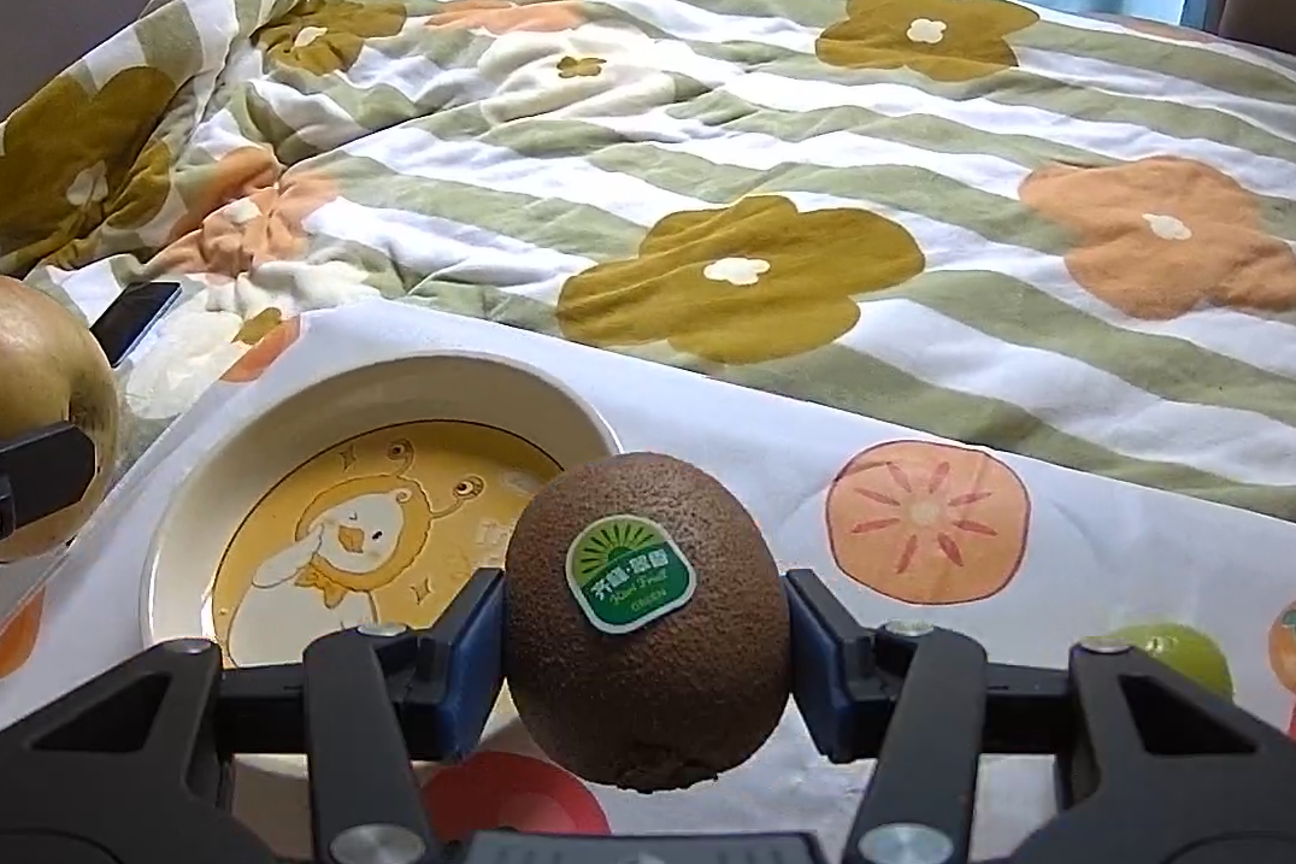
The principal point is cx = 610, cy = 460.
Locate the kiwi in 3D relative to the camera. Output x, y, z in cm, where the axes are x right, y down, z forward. (0.5, 4.4, 11.5)
